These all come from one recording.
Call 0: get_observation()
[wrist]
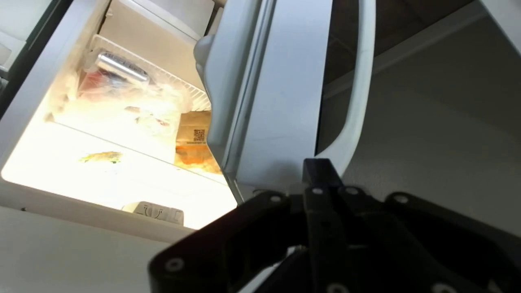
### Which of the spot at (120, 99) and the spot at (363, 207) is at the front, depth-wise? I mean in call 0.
spot at (363, 207)

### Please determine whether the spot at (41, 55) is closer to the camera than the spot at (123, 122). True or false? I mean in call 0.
true

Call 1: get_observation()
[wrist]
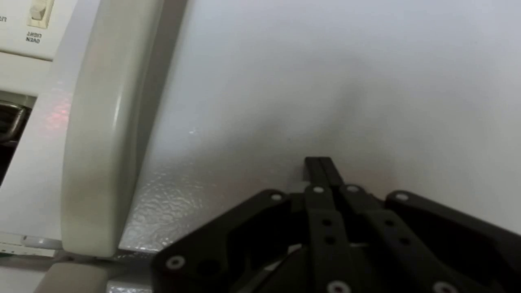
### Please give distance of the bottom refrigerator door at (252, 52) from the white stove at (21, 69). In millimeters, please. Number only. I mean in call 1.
216

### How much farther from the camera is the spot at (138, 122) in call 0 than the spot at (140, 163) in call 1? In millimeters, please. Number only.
1042

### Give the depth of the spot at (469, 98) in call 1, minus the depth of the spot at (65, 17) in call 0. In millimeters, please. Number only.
-501

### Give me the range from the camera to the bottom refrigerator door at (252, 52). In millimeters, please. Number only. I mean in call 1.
173

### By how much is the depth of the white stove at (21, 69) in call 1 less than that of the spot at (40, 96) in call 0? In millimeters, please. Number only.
370

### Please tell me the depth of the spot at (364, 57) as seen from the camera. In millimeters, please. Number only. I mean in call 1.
179

